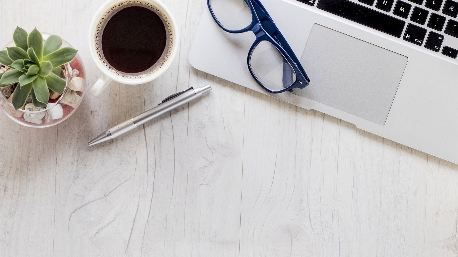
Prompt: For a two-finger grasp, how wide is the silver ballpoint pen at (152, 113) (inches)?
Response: Just about 0.4 in.

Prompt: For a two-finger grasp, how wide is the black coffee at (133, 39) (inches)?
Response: Just about 2.7 in.

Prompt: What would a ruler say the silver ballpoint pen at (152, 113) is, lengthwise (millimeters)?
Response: I'd say 149 mm.

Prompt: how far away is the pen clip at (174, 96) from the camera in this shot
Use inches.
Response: Maybe 17.4 in.

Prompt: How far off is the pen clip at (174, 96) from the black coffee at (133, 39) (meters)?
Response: About 0.076 m, straight-line.

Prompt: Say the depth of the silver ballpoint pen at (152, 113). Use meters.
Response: The depth is 0.439 m.

